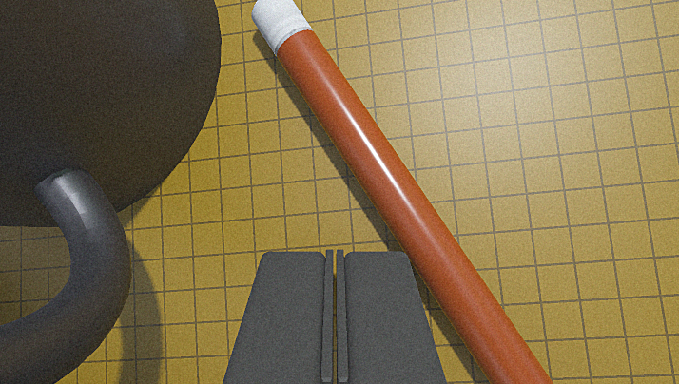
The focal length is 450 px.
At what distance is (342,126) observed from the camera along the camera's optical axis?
98 millimetres

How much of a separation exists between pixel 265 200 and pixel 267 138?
15mm

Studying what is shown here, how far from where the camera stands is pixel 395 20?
11.0 cm

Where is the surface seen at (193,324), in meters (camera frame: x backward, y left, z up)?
(-0.110, 0.036, -0.032)

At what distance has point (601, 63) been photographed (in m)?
0.102

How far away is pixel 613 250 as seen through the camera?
0.320 feet

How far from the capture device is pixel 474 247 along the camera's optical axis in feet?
0.334

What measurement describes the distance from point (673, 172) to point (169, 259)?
118mm

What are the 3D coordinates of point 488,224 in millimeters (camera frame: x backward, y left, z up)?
(-102, -34, -7)

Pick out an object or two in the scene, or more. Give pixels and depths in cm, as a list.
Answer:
- pen [408, 213]: 9.4 cm

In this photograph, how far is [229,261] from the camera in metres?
0.110

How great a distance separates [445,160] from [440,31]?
1.23 inches

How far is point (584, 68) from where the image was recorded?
0.102m

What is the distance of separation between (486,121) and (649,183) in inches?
1.45

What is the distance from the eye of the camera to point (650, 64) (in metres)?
0.100
